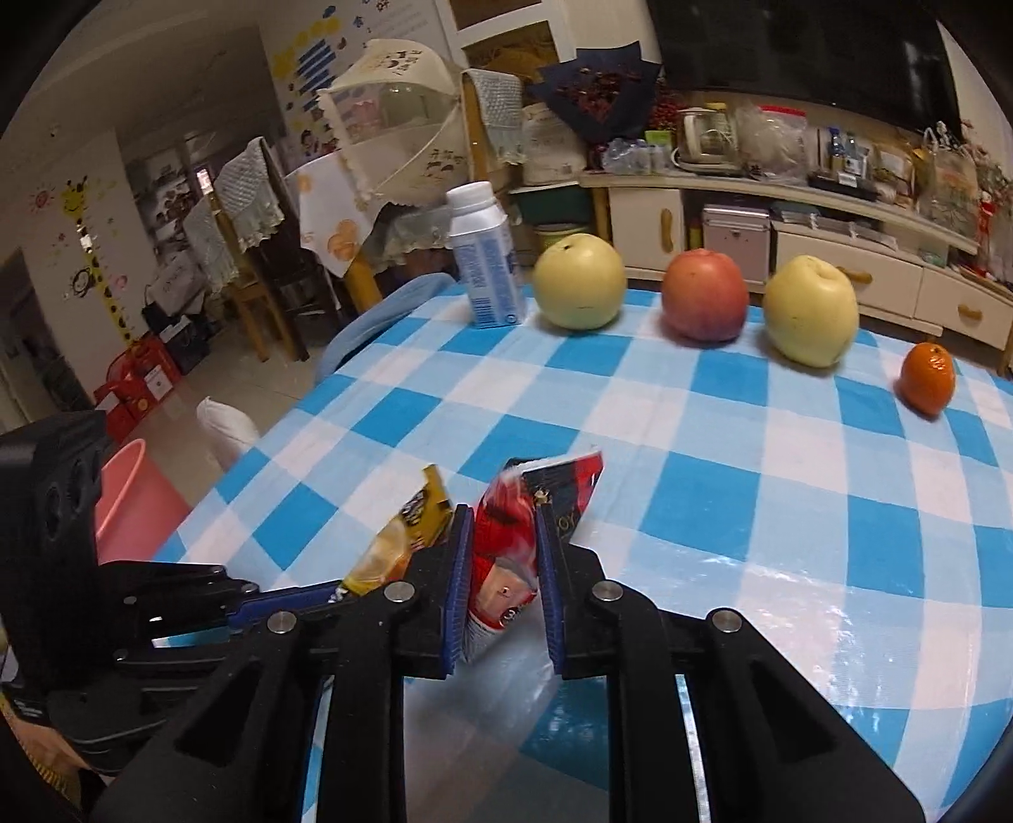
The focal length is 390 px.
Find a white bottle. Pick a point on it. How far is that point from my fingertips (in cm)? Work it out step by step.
Where the fingertips would meet: at (512, 526), depth ≈ 12.9 cm
White bottle: at (480, 230), depth ≈ 30.1 cm
Forward = object depth - fingertip depth = 30.1 - 12.9 = 17.2 cm
Right of the fingertips ≈ -2.6 cm
Down from the fingertips ≈ -19.6 cm
Straight-line distance = √(forward² + right² + down²) = √(17.2² + (-2.6)² + (-19.6)²) = 26.2 cm
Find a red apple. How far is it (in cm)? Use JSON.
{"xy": [704, 295], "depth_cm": 24.5}
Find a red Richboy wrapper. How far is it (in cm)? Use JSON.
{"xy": [504, 567], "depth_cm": 12.0}
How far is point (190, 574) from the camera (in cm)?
12.6
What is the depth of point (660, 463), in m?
0.204
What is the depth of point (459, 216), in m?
0.301
